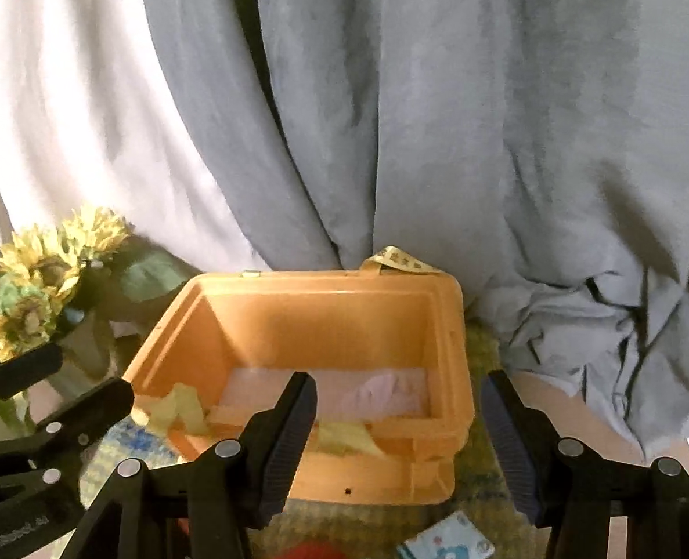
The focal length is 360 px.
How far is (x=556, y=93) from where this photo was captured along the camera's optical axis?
0.228 meters

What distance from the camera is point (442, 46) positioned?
21.6 centimetres

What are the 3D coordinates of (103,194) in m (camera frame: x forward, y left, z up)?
(0.361, 0.304, 0.103)

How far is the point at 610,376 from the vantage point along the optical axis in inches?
13.22

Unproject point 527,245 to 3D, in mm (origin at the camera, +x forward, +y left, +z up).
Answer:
(381, -214, 41)

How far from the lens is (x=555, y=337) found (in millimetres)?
354

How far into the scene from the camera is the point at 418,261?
0.351 meters

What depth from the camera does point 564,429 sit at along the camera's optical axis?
32.3 cm

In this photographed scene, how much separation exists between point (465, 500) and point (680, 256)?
0.303m

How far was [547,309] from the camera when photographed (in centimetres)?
38.0

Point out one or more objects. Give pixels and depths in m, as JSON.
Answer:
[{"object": "bin", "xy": [305, 314], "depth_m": 0.390}, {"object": "small printed tissue pack", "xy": [444, 549], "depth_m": 0.222}]

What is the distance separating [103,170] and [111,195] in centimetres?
3.3

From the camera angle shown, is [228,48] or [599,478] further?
[228,48]

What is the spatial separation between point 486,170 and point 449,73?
3.72 inches

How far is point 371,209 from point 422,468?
0.808ft

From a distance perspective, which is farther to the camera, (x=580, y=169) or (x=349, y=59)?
(x=349, y=59)

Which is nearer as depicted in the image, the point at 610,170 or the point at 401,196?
the point at 610,170

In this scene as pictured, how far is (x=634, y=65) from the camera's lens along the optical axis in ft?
0.512
